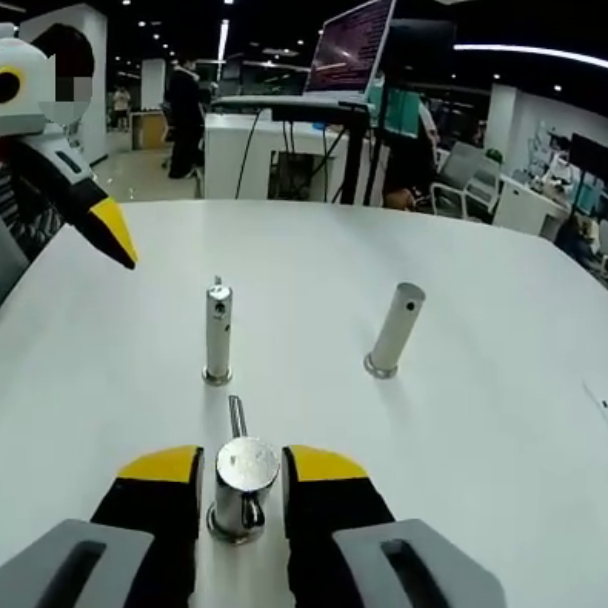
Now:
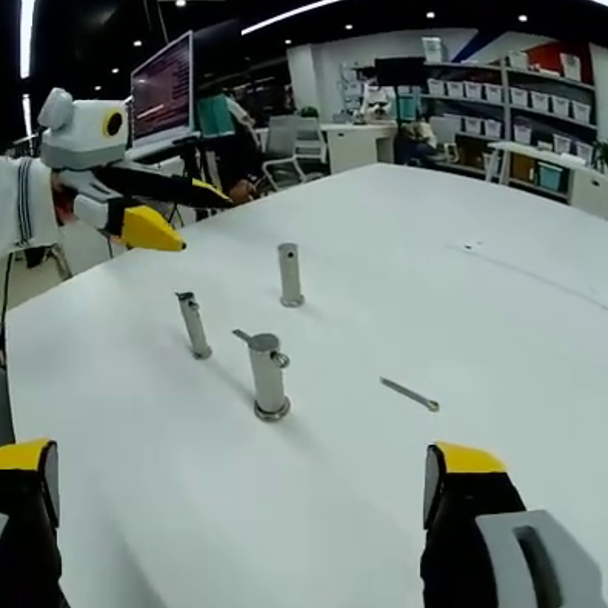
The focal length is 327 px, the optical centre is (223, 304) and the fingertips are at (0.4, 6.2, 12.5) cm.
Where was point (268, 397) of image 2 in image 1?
[234, 523]
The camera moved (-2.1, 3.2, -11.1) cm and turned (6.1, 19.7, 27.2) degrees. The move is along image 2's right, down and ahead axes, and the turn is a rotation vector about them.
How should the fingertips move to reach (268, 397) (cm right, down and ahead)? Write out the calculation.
Same point in image 1: (234, 523)
Lens distortion: too large to triangulate
Depth ≈ 21.4 cm
Right of the camera ≈ 3.0 cm
Down from the camera ≈ 6.4 cm
Offset = (right, down, depth) - fingertips = (3.0, 6.4, 21.4) - (0.4, 6.2, 12.5) = (2.6, 0.2, 8.9) cm
Between the fingers? no
